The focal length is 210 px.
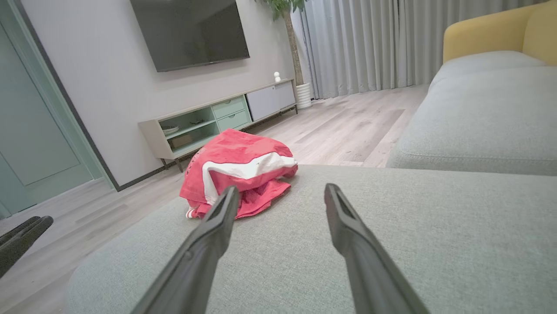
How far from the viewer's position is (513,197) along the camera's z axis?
0.816 ft

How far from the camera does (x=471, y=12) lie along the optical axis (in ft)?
7.723

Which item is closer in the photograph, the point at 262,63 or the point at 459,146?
the point at 459,146

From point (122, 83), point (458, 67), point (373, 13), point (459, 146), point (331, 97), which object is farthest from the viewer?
point (331, 97)

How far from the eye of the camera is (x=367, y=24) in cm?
303.3

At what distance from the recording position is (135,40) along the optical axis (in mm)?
1838

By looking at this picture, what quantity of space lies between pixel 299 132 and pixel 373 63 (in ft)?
6.638

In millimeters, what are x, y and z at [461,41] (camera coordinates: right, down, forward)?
(1747, -1278, 1963)

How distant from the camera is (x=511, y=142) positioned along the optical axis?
0.420 m

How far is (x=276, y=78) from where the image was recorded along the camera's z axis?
305.3cm

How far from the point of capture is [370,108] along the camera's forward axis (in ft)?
7.842

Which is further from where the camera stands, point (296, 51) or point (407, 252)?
point (296, 51)

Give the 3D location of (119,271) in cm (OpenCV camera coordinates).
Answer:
(-25.5, 15.4, 33.4)

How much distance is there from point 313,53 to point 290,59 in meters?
0.566

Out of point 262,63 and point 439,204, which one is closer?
point 439,204

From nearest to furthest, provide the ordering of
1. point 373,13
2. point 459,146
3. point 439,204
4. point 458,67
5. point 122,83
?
point 439,204, point 459,146, point 458,67, point 122,83, point 373,13

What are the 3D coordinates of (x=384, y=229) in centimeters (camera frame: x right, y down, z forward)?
(12.4, 6.5, 25.1)

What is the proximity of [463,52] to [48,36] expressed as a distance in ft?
11.465

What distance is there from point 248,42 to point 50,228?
278.5 centimetres

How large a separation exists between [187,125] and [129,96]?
53.1cm

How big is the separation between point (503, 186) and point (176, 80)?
8.166 feet

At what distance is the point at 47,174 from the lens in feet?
6.895

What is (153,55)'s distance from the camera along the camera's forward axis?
1903 mm
